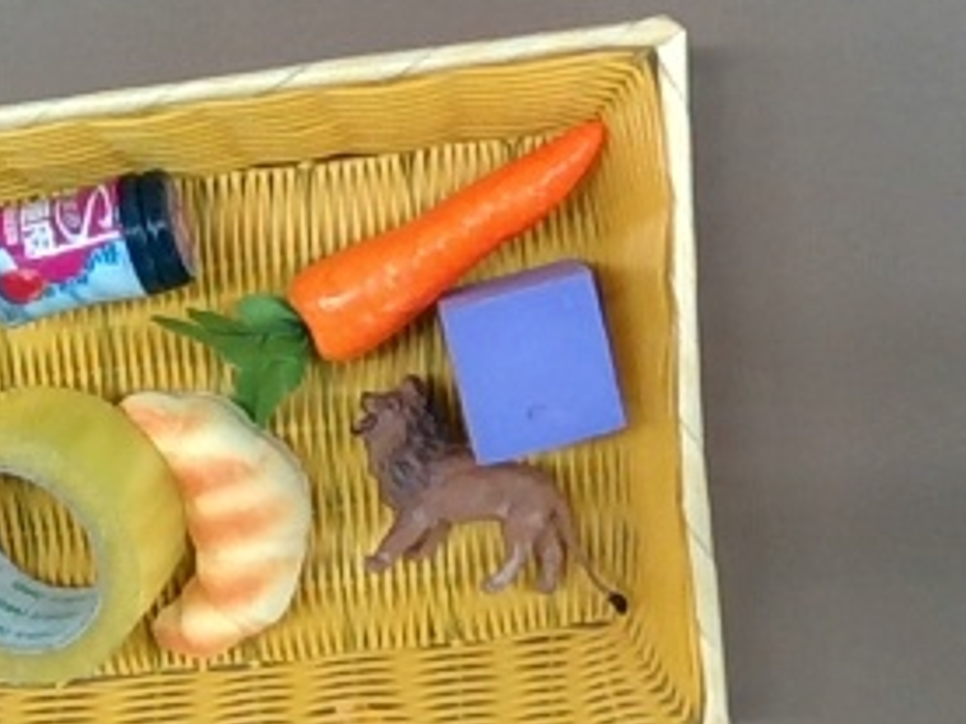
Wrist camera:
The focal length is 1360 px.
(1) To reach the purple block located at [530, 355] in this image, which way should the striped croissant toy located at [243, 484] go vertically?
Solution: up
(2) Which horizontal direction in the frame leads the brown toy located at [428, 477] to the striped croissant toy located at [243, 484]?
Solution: left
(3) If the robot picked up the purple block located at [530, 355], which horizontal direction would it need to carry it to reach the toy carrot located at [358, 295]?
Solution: left
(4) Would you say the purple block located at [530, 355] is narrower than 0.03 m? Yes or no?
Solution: No.
